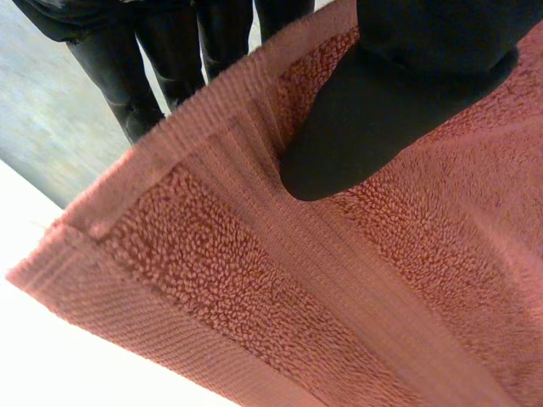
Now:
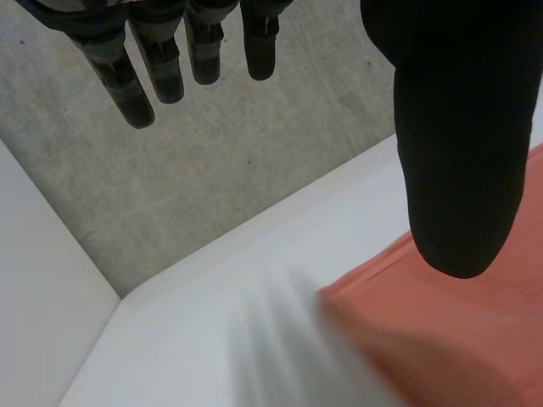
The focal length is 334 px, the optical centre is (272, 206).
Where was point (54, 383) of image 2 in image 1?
out of view
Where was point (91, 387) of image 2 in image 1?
out of view
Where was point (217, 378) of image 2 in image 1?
out of view
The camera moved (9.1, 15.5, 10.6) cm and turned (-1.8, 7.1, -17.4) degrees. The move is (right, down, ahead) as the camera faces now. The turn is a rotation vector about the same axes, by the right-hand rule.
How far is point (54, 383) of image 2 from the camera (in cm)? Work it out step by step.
Same point in image 1: out of view, so can't triangulate
Estimated depth ≈ 39.3 cm
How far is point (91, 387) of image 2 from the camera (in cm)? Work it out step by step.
Same point in image 1: out of view, so can't triangulate
Estimated depth ≈ 37.4 cm
